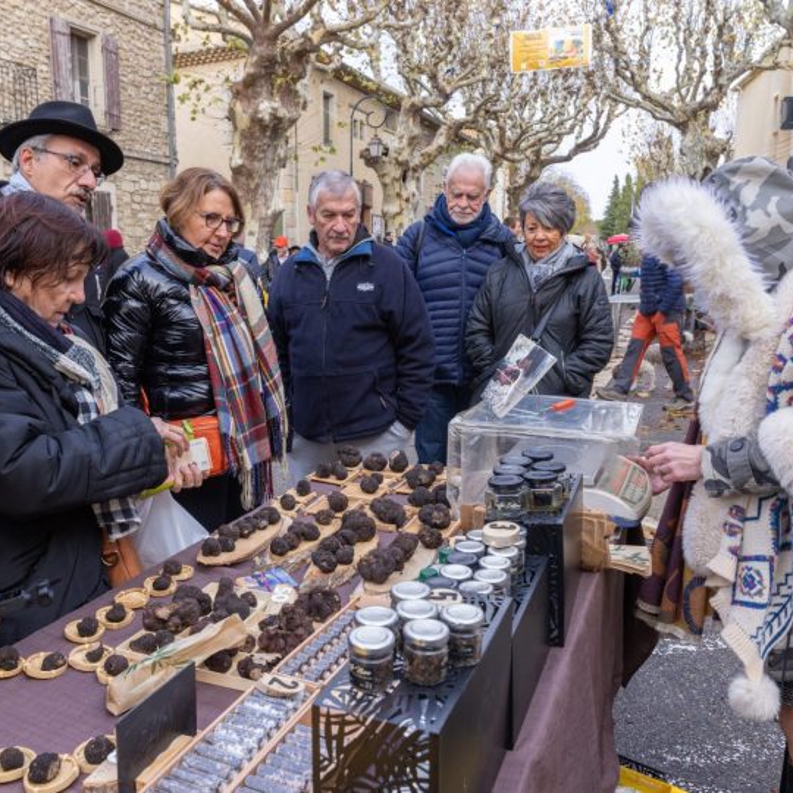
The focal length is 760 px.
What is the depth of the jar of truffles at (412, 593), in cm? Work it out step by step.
Endpoints: (389, 596), (429, 587)
True span ≈ 6.8 cm
Apparent span = sqrt((429 - 389)^2 + (596 - 587)^2) = 41 px
Depth = focal length * true span / apparent span = 760 * 6.8 / 41 = 126.0 cm
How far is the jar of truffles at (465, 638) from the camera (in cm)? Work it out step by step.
Endpoints: (457, 602), (473, 665)
True span ≈ 9.3 cm
Apparent span = sqrt((473 - 457)^2 + (665 - 602)^2) = 65 px
Depth = focal length * true span / apparent span = 760 * 9.3 / 65 = 108.7 cm
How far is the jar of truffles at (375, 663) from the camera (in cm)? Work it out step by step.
Endpoints: (372, 625), (372, 692)
True span ≈ 9.2 cm
Apparent span = 692 - 625 = 67 px
Depth = focal length * true span / apparent span = 760 * 9.2 / 67 = 104.4 cm
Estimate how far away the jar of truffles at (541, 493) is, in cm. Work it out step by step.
Endpoints: (544, 470), (544, 512)
True span ≈ 9.4 cm
Apparent span = 512 - 470 = 42 px
Depth = focal length * true span / apparent span = 760 * 9.4 / 42 = 170.1 cm
